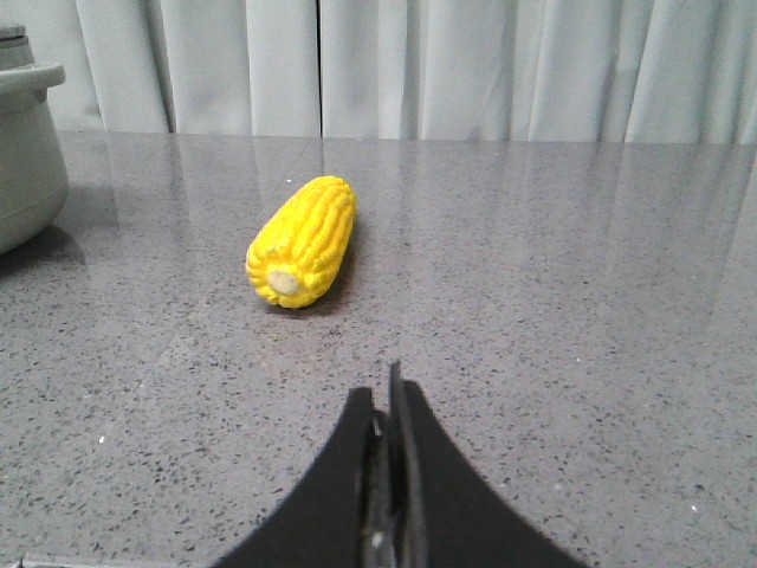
If you pull the lid toward the centre of the photo, on which side of it are you, left or right? Format: JSON
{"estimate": "right"}

Between the corn and the lid, which has the smaller pixel column number, counting from the image's left edge: the lid or the corn? Format: JSON
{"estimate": "the lid"}

